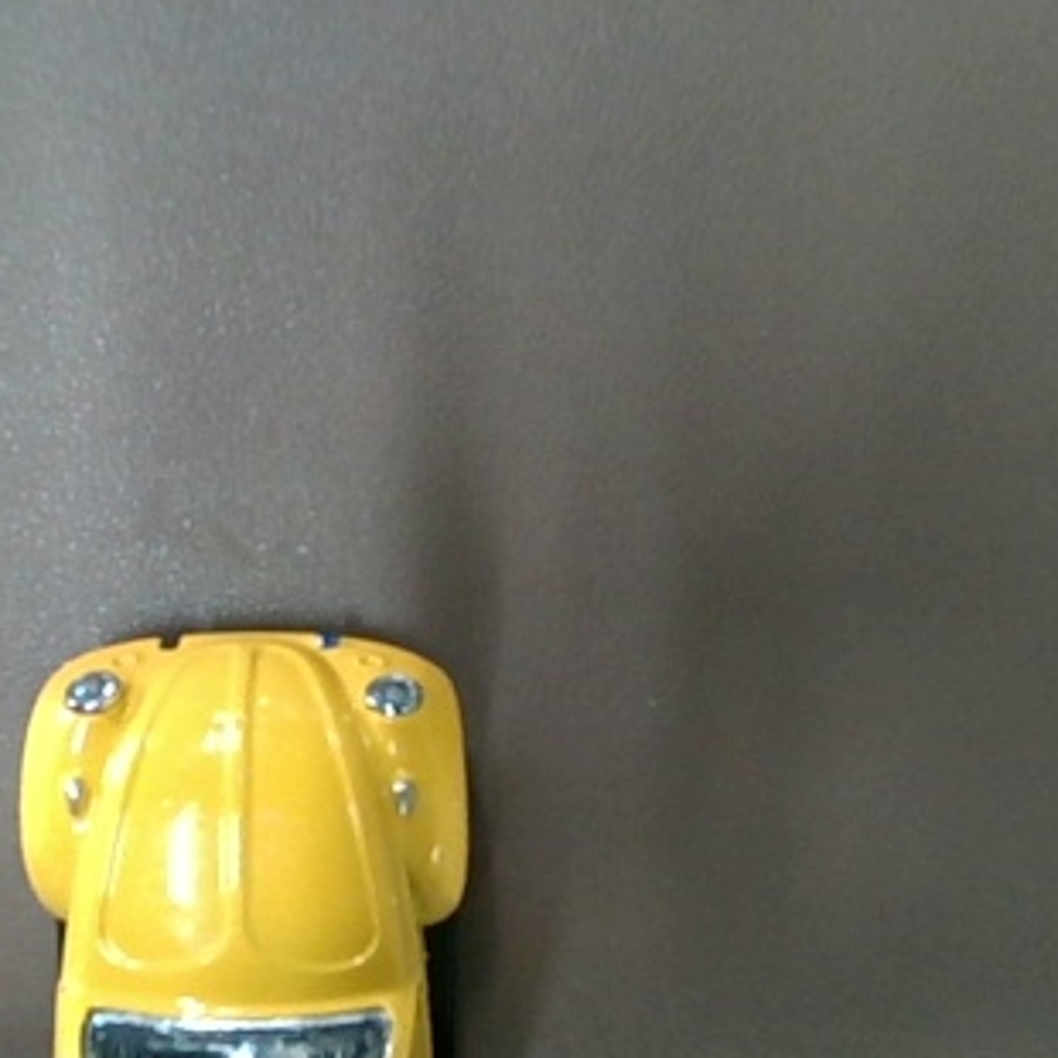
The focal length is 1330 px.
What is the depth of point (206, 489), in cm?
15.1
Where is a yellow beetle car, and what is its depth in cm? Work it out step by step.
Position in the image: (244, 796)
Opposite edges: (56, 1037), (431, 1037)
Size in the image = 431 − 56 = 375 px
Physical size ≈ 3.6 cm
Distance = focal length × physical size ÷ size in the image = 1330 × 3.6 ÷ 375 = 12.8 cm
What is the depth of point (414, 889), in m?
0.135
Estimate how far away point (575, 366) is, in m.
0.146
